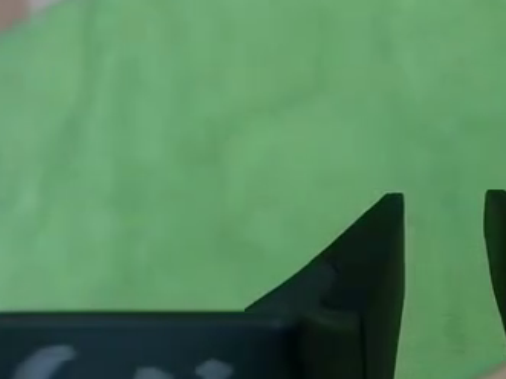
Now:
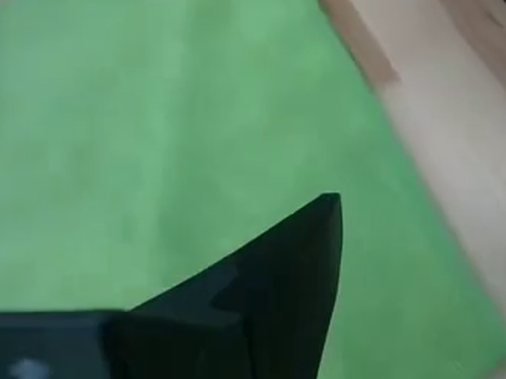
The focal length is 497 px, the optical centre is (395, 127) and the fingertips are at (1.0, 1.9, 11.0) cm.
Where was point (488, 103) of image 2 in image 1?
out of view
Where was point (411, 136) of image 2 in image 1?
out of view
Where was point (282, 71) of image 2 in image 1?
[502, 11]
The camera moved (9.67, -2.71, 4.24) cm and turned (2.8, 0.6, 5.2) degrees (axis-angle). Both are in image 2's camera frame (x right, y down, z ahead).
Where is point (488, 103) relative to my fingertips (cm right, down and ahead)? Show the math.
Match in image 1: out of view, so can't triangulate
Estimated depth ≈ 18.9 cm
Right of the camera = (x - centre x) * depth / focal length = (488 - 395) * 18.9 / 497 = 3.5 cm
Down from the camera = (y - centre y) * depth / focal length = (103 - 127) * 18.9 / 497 = -0.9 cm
From the fingertips = (right, down, depth) - fingertips = (3.5, -0.9, 18.9) - (1.0, 1.9, 11.0) = (2.5, -2.8, 7.9) cm
If I closed now, would that point be between the fingertips? no
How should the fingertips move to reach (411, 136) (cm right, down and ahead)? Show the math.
Match in image 1: out of view, so can't triangulate
Estimated depth ≈ 19.1 cm
Right of the camera = (x - centre x) * depth / focal length = (411 - 395) * 19.1 / 497 = 0.6 cm
Down from the camera = (y - centre y) * depth / focal length = (136 - 127) * 19.1 / 497 = 0.3 cm
From the fingertips = (right, down, depth) - fingertips = (0.6, 0.3, 19.1) - (1.0, 1.9, 11.0) = (-0.4, -1.6, 8.1) cm
If I closed now, would that point be between the fingertips? no
